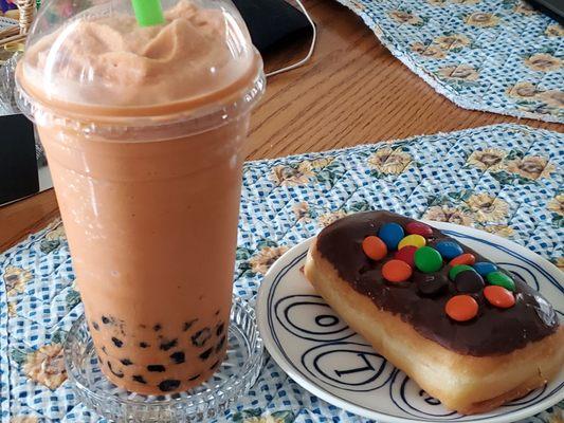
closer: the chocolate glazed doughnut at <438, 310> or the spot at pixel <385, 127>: The chocolate glazed doughnut at <438, 310>.
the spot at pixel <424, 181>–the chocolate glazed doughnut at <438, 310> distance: 7 inches.
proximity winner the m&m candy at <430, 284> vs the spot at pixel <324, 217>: The m&m candy at <430, 284>.
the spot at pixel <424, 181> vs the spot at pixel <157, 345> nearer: The spot at pixel <157, 345>.
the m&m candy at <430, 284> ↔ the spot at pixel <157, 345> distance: 4 inches.
